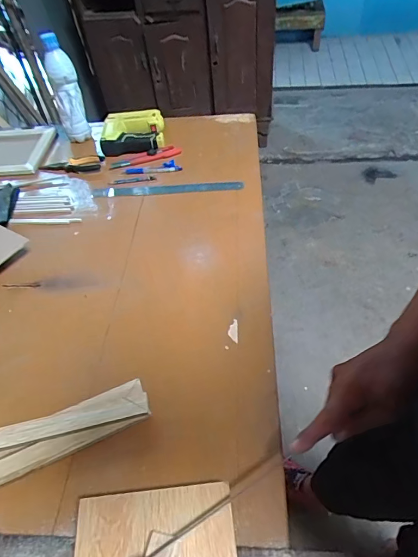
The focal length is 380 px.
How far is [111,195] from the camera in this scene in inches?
32.68

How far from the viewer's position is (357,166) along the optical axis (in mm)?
2183

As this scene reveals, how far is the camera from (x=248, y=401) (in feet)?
1.653

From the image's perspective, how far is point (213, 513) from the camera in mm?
387

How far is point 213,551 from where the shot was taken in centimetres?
36.8

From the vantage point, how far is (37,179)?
2.837 ft

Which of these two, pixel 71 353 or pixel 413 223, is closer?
pixel 71 353

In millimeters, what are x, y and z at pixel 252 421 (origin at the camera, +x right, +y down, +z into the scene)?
(55, 181, 484)

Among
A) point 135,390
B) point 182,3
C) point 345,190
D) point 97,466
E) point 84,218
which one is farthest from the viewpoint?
point 345,190

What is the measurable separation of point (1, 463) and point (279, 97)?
2742 mm

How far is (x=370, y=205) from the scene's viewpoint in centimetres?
197.6

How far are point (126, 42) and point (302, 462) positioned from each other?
1.979 metres

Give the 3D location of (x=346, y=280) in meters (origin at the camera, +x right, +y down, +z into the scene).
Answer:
(0.589, 0.008, 1.643)

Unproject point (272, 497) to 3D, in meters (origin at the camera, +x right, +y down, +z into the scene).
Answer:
(0.070, 0.241, 0.422)

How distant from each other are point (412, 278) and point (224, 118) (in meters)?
1.115

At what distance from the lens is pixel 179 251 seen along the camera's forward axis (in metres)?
0.678

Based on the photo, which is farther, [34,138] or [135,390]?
[34,138]

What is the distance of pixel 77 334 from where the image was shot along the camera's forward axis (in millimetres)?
580

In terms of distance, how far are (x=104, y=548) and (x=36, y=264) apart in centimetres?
46.8

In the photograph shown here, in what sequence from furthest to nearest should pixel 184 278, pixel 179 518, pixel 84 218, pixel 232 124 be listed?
pixel 232 124
pixel 84 218
pixel 184 278
pixel 179 518

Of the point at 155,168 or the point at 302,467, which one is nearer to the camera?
the point at 155,168

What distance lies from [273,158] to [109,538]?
219.2 centimetres

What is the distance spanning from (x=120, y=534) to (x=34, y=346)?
0.966 ft
